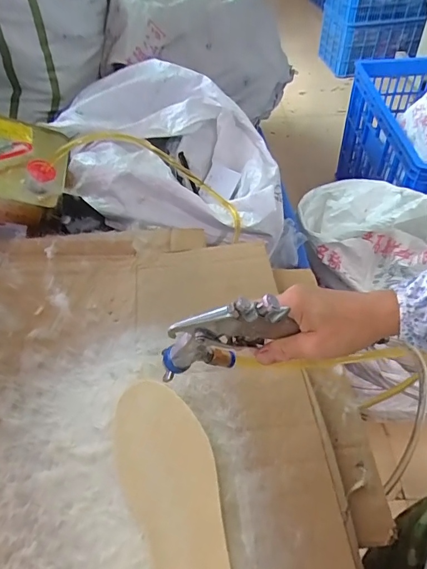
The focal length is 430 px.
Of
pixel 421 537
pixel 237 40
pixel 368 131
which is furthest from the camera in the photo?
pixel 368 131

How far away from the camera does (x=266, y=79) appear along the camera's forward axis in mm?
1245

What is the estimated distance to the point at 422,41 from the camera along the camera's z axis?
2.05 metres

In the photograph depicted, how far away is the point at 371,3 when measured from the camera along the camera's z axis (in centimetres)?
224.6

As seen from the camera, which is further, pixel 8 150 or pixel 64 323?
pixel 8 150

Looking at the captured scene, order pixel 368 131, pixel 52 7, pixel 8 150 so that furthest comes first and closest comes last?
pixel 368 131 → pixel 52 7 → pixel 8 150

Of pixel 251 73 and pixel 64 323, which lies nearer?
pixel 64 323

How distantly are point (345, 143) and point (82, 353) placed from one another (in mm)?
1579

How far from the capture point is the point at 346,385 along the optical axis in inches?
20.33

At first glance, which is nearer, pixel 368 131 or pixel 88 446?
pixel 88 446

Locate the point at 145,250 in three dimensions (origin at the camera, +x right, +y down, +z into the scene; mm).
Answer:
(-105, -52, 656)

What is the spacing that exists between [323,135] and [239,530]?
87.62 inches

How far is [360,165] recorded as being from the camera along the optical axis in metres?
1.63

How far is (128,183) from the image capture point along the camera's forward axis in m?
0.74

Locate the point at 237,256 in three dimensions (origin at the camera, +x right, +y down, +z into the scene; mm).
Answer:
(35, -40, 626)

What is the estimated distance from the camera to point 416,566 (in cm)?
42.0

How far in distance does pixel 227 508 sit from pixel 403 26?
2.71 m

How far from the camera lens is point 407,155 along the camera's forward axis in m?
1.25

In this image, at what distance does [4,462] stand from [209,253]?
1.203 ft

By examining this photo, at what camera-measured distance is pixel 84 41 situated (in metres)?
0.99

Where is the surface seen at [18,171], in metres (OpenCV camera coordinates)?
(-0.339, -0.195, 0.740)

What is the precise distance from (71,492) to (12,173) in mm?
549

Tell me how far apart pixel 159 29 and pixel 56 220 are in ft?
1.90
